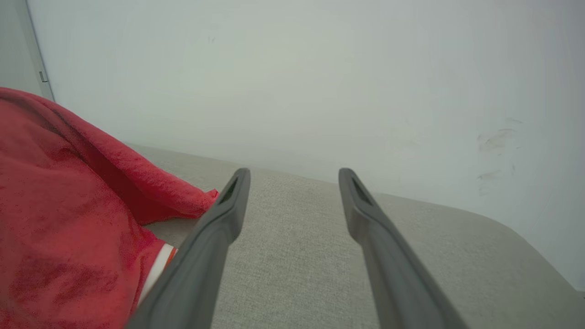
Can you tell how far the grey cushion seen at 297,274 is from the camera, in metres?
0.243 m.
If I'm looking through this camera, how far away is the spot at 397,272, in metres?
0.061 m.
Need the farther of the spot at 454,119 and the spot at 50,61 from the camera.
The spot at 50,61.
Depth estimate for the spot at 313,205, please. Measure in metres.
0.366 m.
